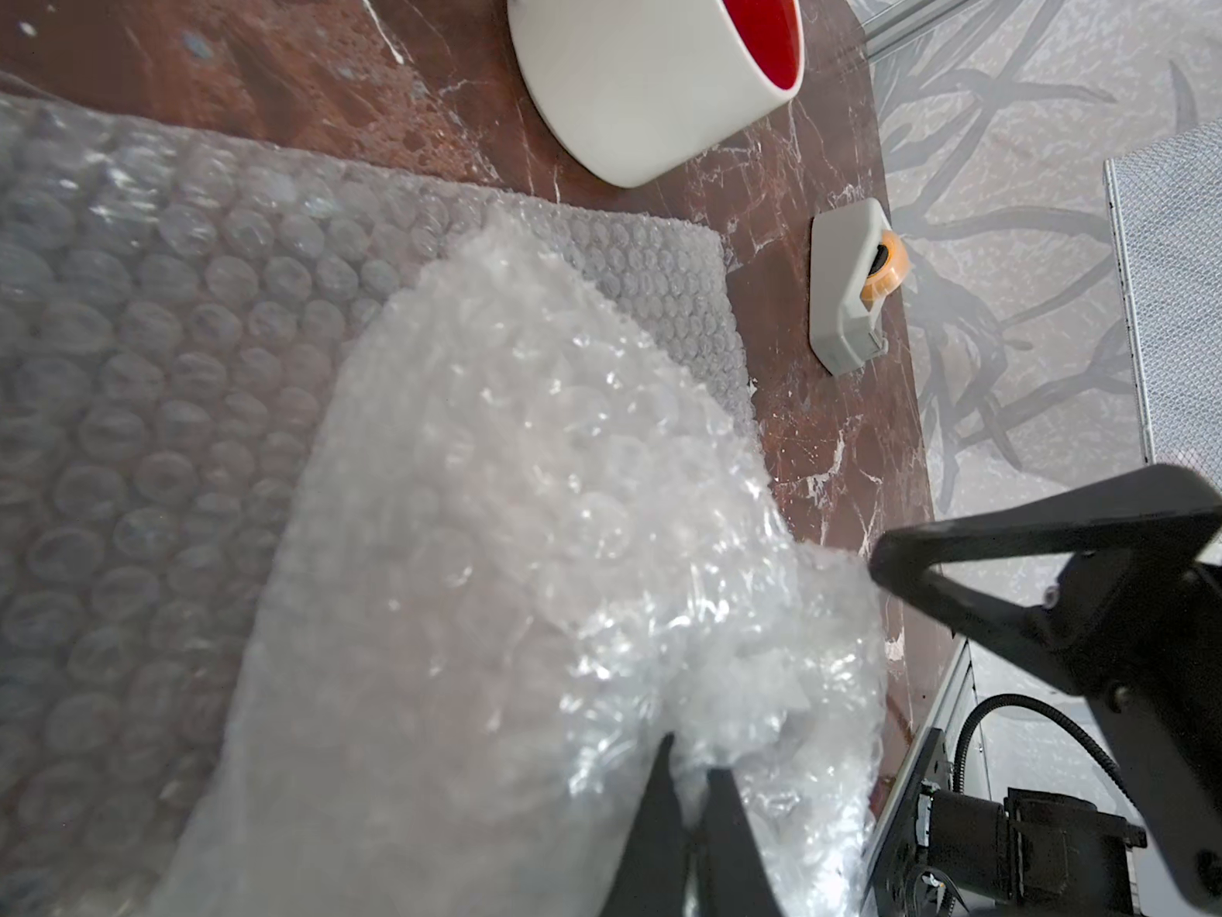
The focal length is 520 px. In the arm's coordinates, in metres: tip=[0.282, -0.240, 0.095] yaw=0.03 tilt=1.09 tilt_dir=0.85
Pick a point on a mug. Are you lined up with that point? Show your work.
Mug: at (648, 79)
Spot straight below the gripper: (689, 756)
Error right in the picture: about 0.022 m (measured parallel to the ground, though from here the point appears left of the landing spot)
Error up in the picture: about 0.183 m
Picture right, in the arm's axes = (cos(yaw), sin(yaw)) = (cos(0.03), sin(0.03)) = (1.000, 0.030)
Picture up, in the arm's axes = (-sin(yaw), cos(yaw)) = (-0.030, 1.000)
Move = error right * picture right + error up * picture up = 0.022 * (1.000, 0.030) + 0.183 * (-0.030, 1.000) = (0.017, 0.184) m
Goal = tip + move = (0.282, -0.240) + (0.017, 0.184) = (0.299, -0.056) m
Distance to move = sqrt(0.017^2 + 0.184^2) = 0.185 m
Lined up (within 0.02 m)? 0.185 >= 0.02, so no
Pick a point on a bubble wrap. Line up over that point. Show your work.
Bubble wrap: at (173, 269)
Spot straight below the gripper: (689, 756)
Error right in the picture: about -0.071 m
Error up in the picture: about 0.090 m
Picture right, in the arm's axes = (cos(yaw), sin(yaw)) = (cos(0.03), sin(0.03)) = (1.000, 0.030)
Picture up, in the arm's axes = (-sin(yaw), cos(yaw)) = (-0.030, 1.000)
Move = error right * picture right + error up * picture up = -0.071 * (1.000, 0.030) + 0.090 * (-0.030, 1.000) = (-0.074, 0.088) m
Goal = tip + move = (0.282, -0.240) + (-0.074, 0.088) = (0.208, -0.152) m
Distance to move = sqrt((-0.074)^2 + 0.088^2) = 0.115 m
Lined up to begin with (within 0.02 m)? 0.115 >= 0.02, so no
